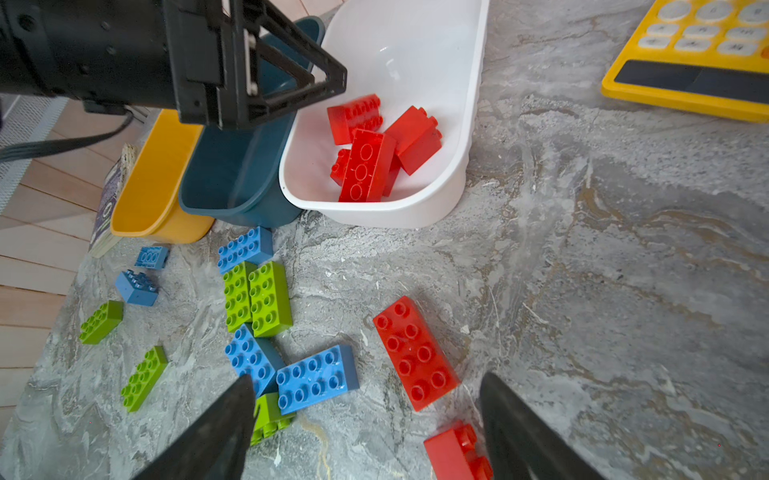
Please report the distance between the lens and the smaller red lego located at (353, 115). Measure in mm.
249 mm
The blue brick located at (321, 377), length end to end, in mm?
66 mm
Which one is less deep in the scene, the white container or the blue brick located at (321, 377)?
The blue brick
